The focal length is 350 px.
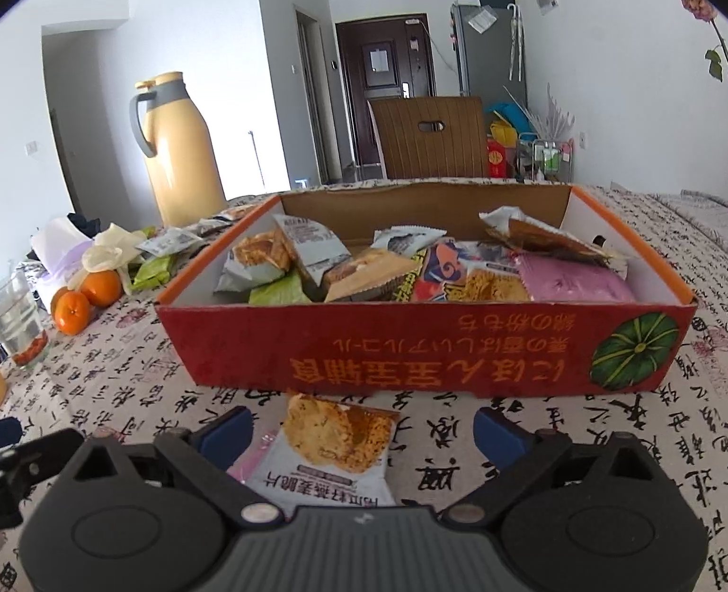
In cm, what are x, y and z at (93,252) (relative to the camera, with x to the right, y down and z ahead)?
(-36.2, -6.7, 36.9)

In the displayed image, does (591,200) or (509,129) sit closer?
(591,200)

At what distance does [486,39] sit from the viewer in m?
2.240

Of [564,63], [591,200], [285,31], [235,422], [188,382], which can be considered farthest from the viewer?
[285,31]

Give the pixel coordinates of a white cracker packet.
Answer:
[330, 449]

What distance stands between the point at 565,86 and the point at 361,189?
209.0 cm

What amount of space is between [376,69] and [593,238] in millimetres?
4802

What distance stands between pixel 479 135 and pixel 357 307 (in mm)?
1173

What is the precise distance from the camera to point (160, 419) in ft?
0.678

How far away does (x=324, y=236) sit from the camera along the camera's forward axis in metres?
0.266

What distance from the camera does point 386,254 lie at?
0.717 ft

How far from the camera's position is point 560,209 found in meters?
0.334

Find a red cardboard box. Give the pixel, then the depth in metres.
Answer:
(410,359), 0.181 metres

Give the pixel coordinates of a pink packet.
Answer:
(250, 459)

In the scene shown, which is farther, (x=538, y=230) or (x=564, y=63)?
(x=564, y=63)

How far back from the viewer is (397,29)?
3657 millimetres

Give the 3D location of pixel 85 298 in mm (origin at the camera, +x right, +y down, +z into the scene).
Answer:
(-347, -6, 339)

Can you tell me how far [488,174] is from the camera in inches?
45.35

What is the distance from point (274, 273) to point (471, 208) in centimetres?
21.9

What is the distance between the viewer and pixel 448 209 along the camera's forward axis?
360 millimetres
